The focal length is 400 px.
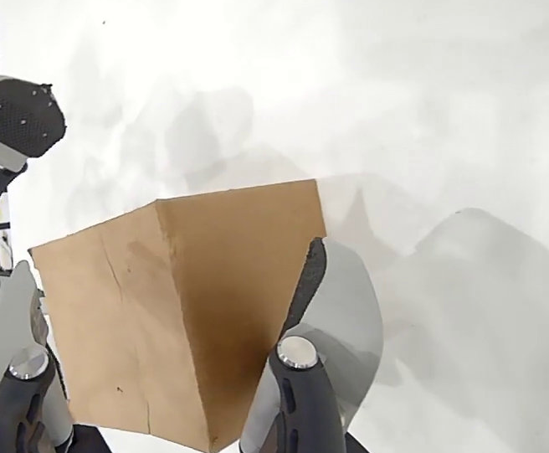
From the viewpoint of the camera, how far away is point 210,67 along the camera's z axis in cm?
20.4

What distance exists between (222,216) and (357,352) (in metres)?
0.059

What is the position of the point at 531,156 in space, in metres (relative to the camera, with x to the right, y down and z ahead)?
(0.069, -0.019, 0.125)

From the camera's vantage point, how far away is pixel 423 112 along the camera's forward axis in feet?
0.466

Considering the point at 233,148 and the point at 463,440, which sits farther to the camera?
the point at 233,148

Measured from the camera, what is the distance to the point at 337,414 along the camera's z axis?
74 millimetres

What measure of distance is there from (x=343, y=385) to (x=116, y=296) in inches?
3.23

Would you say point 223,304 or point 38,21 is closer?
point 223,304

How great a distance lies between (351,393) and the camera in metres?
0.088

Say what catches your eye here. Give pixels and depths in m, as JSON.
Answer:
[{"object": "carton", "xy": [160, 323], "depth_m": 0.120}]

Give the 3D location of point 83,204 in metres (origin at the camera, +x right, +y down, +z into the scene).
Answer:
(-0.176, -0.021, 0.342)

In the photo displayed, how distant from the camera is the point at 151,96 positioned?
24.3 centimetres

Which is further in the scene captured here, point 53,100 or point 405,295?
point 53,100

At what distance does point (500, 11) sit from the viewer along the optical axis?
0.407 ft

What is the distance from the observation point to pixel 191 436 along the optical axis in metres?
0.121

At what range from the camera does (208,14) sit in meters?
0.199

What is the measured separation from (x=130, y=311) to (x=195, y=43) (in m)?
0.148

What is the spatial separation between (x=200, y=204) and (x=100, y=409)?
0.096m
